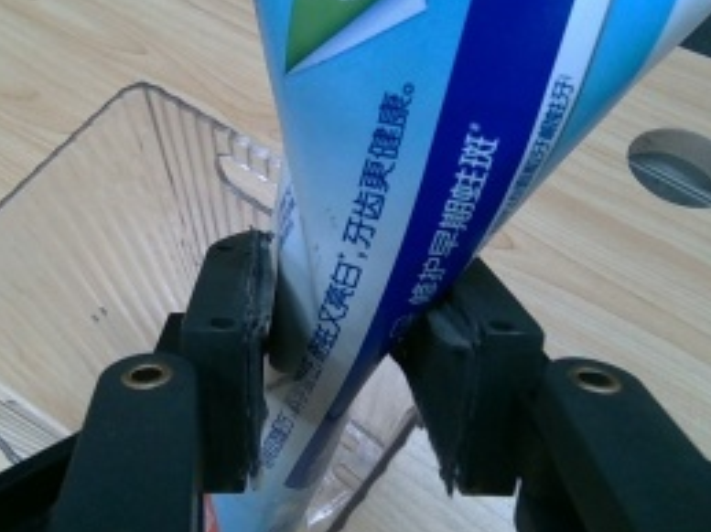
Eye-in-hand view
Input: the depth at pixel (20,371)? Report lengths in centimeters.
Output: 16.7 centimeters
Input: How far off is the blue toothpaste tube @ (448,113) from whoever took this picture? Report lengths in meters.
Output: 0.063 meters
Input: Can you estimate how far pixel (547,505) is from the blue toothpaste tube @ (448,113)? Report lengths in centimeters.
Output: 4.6 centimeters
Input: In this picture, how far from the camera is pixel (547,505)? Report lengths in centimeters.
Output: 7.2 centimeters
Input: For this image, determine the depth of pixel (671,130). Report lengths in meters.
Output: 0.313 meters
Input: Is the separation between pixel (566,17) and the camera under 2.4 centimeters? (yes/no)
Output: No
